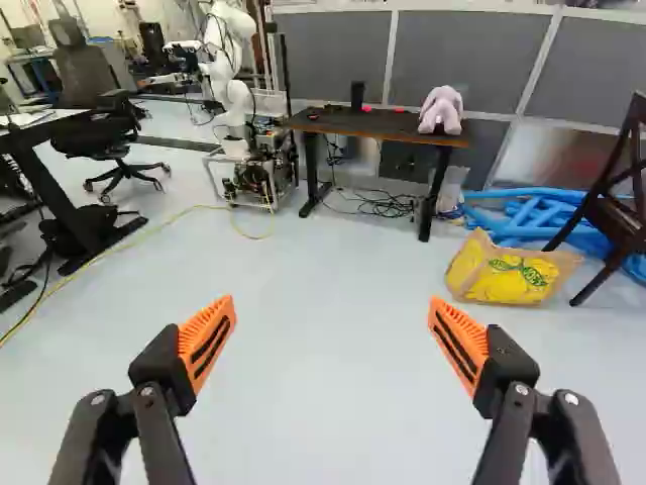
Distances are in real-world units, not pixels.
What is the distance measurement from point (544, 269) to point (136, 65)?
7778mm

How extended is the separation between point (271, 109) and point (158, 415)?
6.357ft

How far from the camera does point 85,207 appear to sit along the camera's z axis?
1.51 m

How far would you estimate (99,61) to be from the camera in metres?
1.47

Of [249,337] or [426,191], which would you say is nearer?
[249,337]

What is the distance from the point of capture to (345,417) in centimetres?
85.8

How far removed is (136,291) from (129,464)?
814 millimetres

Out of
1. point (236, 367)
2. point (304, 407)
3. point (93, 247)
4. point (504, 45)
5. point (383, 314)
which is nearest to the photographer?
point (304, 407)

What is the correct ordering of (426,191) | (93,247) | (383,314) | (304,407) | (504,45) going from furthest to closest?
(426,191) → (93,247) → (504,45) → (383,314) → (304,407)

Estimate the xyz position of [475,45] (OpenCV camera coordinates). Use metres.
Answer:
(0.823, -1.181, 1.340)

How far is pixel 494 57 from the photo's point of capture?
4.408 ft

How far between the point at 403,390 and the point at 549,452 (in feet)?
3.13

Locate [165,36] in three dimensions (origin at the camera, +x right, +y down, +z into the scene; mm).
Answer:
(-3623, -4691, 5068)

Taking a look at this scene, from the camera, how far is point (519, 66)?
1335mm

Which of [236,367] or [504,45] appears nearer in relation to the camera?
[236,367]

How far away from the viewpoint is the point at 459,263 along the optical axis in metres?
1.24

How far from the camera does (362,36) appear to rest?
58.12 inches

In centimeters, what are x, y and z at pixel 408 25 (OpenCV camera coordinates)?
(44.6, -132.4, 137.6)

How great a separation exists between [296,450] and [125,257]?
1494 millimetres

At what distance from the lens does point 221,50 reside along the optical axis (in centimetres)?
126.4

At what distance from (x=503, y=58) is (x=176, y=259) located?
88.60 inches

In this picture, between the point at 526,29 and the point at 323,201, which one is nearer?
the point at 526,29

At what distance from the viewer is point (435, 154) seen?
5.887 ft
